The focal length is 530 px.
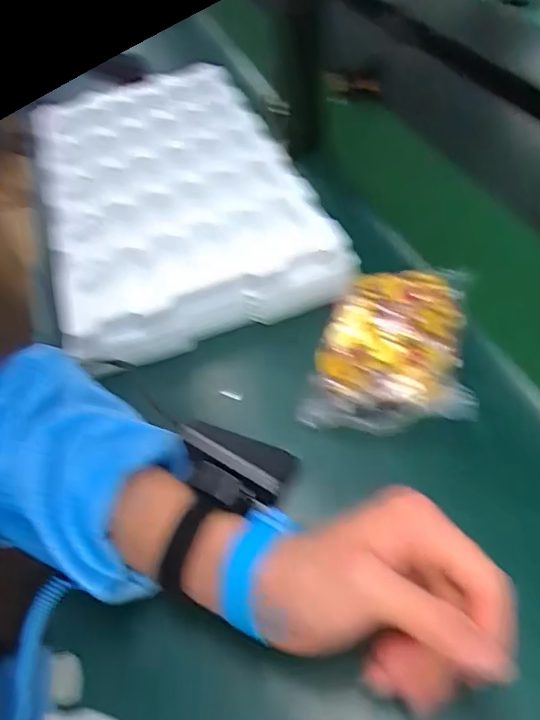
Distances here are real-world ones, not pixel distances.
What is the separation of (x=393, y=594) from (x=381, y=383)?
0.18 metres

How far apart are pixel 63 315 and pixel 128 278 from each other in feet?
0.22

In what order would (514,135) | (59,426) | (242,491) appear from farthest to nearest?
1. (514,135)
2. (59,426)
3. (242,491)

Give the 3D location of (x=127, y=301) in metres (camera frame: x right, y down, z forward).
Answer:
(-0.127, -0.052, 0.471)

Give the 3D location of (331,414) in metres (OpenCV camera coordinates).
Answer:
(0.045, 0.040, 0.385)

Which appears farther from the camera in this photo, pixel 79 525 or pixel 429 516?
pixel 79 525

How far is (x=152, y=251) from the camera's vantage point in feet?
1.64

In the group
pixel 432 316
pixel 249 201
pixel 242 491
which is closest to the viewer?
pixel 242 491

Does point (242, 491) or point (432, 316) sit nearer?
point (242, 491)

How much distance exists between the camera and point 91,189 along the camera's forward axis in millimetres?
575

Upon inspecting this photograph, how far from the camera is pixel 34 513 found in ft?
0.96

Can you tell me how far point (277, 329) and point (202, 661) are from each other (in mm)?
274

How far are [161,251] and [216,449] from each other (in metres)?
0.26

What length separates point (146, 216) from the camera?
525 millimetres

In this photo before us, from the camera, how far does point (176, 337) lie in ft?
1.53

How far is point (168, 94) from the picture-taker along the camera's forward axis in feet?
2.30

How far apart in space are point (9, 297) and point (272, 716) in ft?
1.51

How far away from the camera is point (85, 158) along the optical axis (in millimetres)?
620

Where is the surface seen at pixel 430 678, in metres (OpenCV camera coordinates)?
(0.074, 0.146, 0.243)

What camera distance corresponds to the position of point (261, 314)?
18.70 inches

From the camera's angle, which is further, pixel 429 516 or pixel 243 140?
pixel 243 140

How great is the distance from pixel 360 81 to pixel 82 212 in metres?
0.52

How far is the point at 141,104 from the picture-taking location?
0.70 meters
